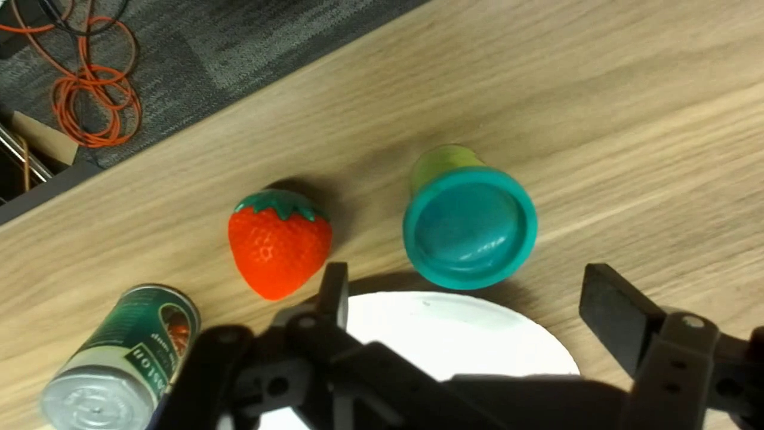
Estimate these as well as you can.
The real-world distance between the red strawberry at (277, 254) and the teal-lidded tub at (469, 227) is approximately 8.0 centimeters.
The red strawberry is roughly 4.4 centimeters across.
